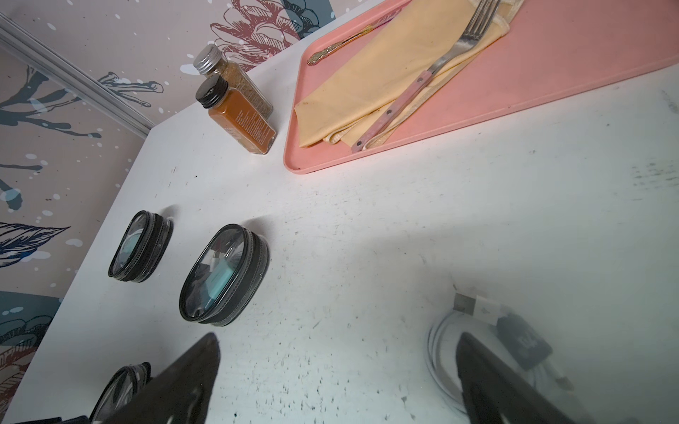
<question>the depth at the spot at pixel (x=171, y=67) (inches)? Leave out the unit.</question>
<answer>23.0</answer>
<question>How much farther into the scene does the spot at pixel (x=374, y=288) lie than the spot at pixel (x=432, y=385) (inches)? Leave out the unit.</question>
<answer>1.8</answer>
<question>camera to the spot at pixel (x=567, y=47) distance pls
(in inches) Leave out the unit.</question>
<answer>8.4</answer>
<question>How far apart, point to point, are the spot at pixel (x=540, y=161) and the spot at pixel (x=432, y=385) (inches)? Leave out the unit.</question>
<answer>7.0</answer>
<question>For this image, determine the depth of the spot at pixel (x=319, y=82). (in inches) Leave out the unit.</question>
<answer>14.8</answer>
<question>what's the real distance the spot at pixel (x=171, y=67) to the spot at pixel (x=299, y=299)
(in inches) Leave out the unit.</question>
<answer>25.7</answer>
